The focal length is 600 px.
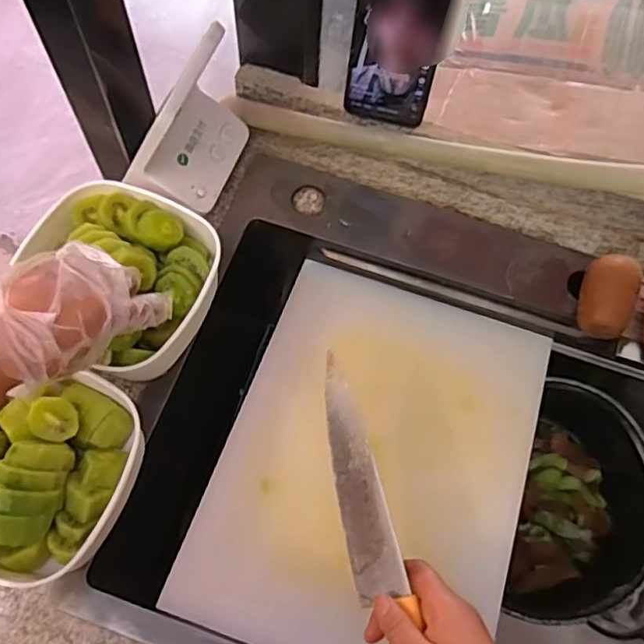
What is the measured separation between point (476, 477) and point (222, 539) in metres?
0.226

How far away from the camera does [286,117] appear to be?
59.7 centimetres

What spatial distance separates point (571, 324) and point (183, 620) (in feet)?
1.391

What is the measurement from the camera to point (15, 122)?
5.145ft

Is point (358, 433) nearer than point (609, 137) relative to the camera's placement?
Yes

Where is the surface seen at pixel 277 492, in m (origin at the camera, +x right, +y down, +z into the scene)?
(-0.039, 0.150, 0.512)

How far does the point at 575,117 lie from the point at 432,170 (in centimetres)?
45.1

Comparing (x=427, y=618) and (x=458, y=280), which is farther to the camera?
(x=458, y=280)

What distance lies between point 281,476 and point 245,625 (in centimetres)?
12.4

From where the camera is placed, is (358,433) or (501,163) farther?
(501,163)

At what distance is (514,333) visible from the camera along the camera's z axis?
1.961ft

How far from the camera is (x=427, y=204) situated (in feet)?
2.021

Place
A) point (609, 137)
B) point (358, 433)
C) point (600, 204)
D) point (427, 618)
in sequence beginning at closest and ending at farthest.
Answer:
point (427, 618) < point (358, 433) < point (600, 204) < point (609, 137)

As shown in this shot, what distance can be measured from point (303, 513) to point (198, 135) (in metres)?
0.367

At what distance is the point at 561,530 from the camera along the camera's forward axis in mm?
670

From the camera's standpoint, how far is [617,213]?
592 mm

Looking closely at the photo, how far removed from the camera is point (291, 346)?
0.584 metres

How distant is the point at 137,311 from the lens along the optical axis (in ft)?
1.436

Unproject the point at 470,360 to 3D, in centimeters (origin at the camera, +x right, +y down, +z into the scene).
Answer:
(14.2, 3.9, 57.5)

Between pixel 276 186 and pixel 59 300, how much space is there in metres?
0.282

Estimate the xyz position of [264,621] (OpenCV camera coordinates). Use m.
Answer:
(-0.046, 0.239, 0.458)

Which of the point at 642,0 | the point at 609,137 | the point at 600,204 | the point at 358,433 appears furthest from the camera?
the point at 642,0

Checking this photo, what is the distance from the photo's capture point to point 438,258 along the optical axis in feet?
1.950
